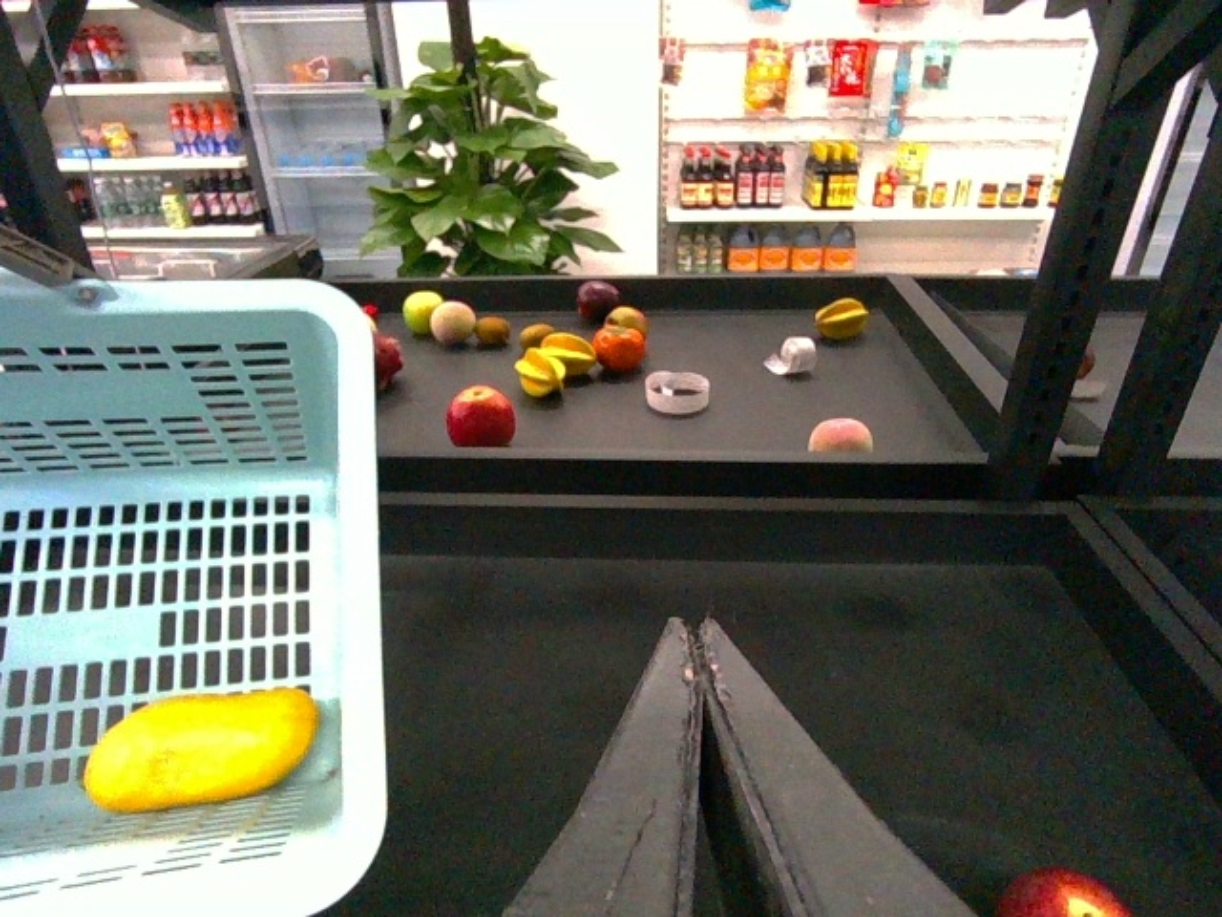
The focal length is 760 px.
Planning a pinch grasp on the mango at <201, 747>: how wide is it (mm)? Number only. 62
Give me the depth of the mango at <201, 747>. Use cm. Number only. 41.9
